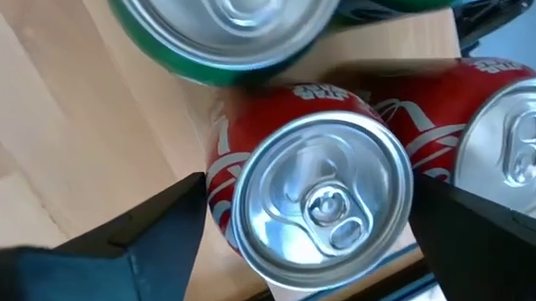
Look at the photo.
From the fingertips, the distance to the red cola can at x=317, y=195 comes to 2.4 cm.
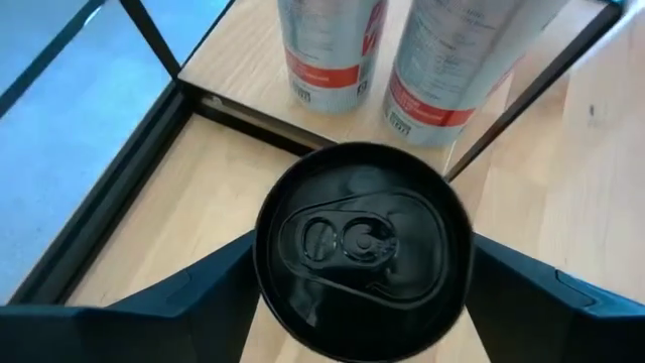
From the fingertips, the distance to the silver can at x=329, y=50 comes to 10.4 cm.
